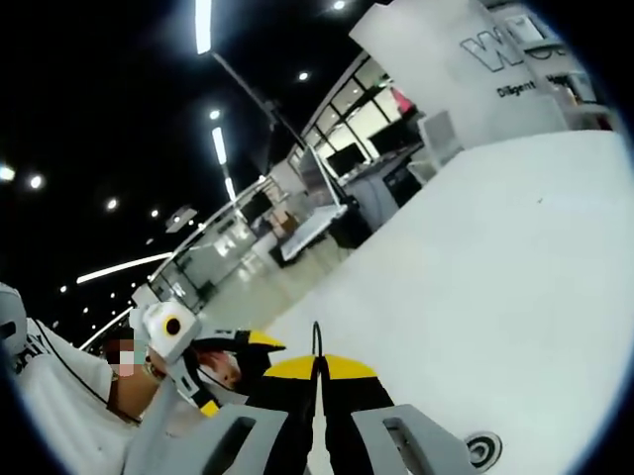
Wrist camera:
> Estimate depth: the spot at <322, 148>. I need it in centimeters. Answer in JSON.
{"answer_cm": 456.0}
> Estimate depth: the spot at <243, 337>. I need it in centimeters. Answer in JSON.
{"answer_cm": 24.3}
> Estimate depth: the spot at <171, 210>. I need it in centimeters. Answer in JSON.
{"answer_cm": 373.6}
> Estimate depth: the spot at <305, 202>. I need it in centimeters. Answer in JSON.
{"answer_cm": 487.0}
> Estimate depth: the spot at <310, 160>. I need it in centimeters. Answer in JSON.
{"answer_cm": 67.2}
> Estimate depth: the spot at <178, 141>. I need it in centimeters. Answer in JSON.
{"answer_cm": 218.6}
